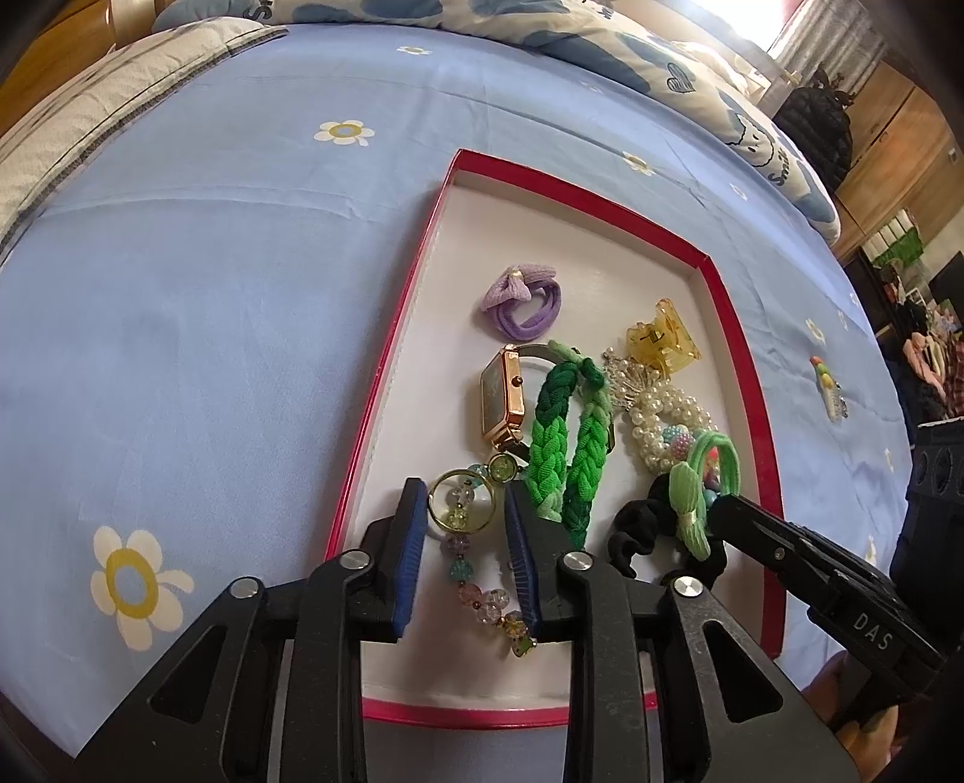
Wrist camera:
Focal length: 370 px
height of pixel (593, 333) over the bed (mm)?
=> ~0 mm
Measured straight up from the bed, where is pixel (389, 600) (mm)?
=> ~50 mm
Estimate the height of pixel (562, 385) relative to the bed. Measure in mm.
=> ~25 mm
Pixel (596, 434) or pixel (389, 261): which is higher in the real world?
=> pixel (596, 434)
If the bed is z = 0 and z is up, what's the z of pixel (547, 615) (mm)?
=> ~62 mm
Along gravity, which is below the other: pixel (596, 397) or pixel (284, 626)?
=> pixel (596, 397)
